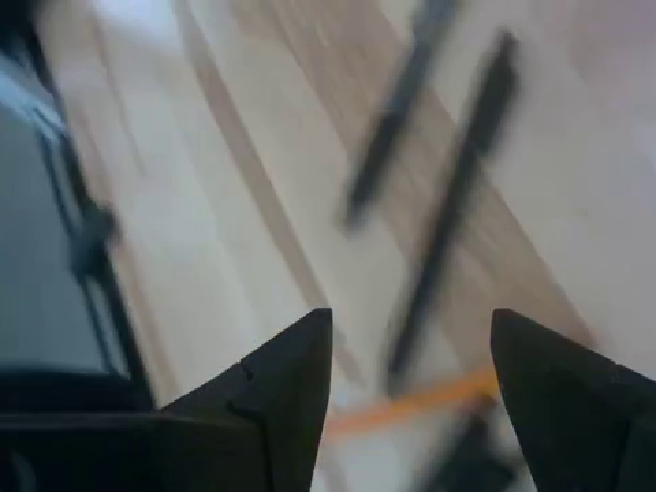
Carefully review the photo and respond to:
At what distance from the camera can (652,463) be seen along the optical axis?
0.050 m

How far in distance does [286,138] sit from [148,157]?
0.368 ft

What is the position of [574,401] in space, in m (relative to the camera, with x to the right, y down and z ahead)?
(0.039, 0.025, 0.066)

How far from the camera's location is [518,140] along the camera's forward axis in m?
0.155

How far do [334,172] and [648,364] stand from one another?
0.462 ft

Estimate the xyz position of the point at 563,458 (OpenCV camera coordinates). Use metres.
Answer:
(0.039, 0.035, 0.070)

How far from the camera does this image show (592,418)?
0.203 ft

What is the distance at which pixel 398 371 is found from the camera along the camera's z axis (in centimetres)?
18.0

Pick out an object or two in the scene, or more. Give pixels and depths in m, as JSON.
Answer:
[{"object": "orange pencil", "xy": [409, 401], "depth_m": 0.175}]

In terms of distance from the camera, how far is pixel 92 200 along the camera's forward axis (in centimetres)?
32.4

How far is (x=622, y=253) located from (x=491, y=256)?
4.3cm

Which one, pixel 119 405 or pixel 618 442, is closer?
pixel 618 442

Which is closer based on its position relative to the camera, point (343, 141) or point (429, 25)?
point (429, 25)

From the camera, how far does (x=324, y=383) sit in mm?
95

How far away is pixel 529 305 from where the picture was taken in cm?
15.1

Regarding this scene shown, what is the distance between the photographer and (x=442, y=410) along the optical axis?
16.9cm

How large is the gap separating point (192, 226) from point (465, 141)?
0.532 feet

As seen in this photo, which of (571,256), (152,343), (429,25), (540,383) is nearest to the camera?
(540,383)
